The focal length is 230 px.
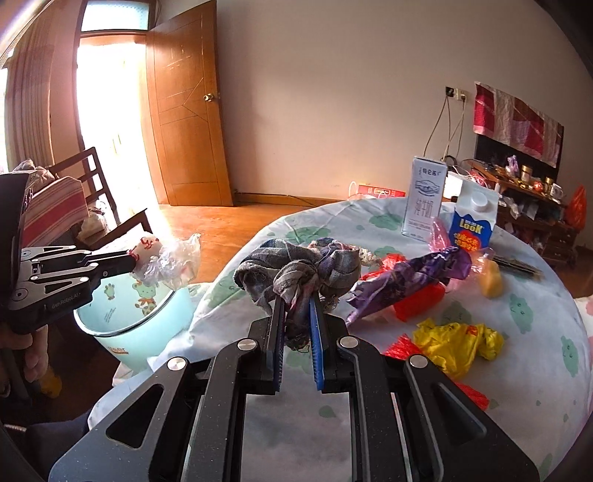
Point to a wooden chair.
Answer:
(92, 185)

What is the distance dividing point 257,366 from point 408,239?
0.342 m

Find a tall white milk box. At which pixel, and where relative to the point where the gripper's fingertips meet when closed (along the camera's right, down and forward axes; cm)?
(426, 200), offset (20.4, -10.3, 17.7)

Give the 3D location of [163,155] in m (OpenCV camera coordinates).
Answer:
(-1.254, -0.847, 1.838)

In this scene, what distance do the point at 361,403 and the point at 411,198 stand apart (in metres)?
0.338

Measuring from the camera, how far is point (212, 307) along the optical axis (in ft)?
0.769

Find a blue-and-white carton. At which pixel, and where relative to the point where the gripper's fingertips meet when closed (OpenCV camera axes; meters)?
(474, 219), offset (0.271, -0.072, 0.134)

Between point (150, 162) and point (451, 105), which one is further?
point (150, 162)

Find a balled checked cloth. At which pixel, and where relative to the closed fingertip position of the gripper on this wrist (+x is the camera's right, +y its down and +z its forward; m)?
(296, 274), offset (0.001, -0.020, -0.010)

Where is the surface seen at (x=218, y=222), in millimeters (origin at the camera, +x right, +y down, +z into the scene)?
(-591, -167, 1754)

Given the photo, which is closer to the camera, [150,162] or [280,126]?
[280,126]

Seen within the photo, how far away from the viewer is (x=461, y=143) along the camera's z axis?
119.4 cm

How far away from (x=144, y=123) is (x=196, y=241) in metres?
2.342

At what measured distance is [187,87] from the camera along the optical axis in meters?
1.411

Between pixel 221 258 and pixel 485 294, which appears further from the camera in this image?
pixel 221 258

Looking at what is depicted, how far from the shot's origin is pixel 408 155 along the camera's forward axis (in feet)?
4.650

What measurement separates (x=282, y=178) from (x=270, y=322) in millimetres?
1830

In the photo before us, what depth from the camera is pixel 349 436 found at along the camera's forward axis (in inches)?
4.79

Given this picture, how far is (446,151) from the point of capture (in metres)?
1.287

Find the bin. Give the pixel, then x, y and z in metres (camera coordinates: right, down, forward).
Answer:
(129, 326), at (-0.203, 0.104, 0.217)

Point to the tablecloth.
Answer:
[537,333]

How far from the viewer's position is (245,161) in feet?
5.973

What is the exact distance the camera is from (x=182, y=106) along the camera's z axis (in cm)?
152.1
